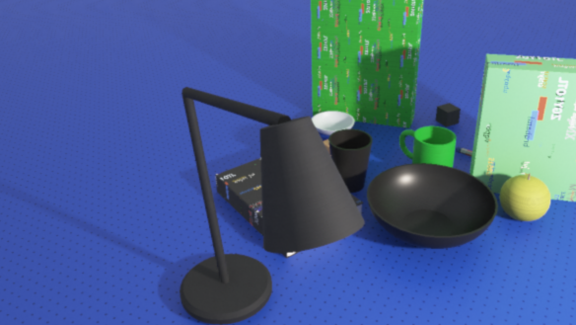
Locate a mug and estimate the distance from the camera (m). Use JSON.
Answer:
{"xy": [427, 150], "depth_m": 0.897}

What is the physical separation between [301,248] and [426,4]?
5.228 feet

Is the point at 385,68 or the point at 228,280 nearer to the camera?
the point at 228,280

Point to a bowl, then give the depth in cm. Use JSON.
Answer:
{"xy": [332, 121], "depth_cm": 111.9}

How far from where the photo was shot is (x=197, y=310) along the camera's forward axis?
690mm

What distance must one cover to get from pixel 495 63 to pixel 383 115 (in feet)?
1.036

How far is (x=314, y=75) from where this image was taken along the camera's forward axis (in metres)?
1.108

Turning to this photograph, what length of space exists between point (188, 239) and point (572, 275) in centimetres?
52.6

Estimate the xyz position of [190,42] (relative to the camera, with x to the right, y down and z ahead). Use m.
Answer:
(-0.272, -0.334, 1.567)

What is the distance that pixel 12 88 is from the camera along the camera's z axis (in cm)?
133.1

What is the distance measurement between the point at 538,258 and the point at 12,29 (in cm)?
161.6

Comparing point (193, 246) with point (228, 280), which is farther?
point (193, 246)

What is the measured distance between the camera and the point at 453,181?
2.858 feet

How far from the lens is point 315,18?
1046 millimetres

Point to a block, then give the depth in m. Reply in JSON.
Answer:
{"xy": [448, 115], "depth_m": 1.082}

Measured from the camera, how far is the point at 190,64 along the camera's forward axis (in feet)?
4.675

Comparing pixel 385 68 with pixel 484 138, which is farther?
pixel 385 68

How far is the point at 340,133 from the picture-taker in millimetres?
919

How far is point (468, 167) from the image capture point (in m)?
0.969

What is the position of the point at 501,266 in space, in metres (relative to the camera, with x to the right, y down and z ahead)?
(0.286, 0.139, 0.758)
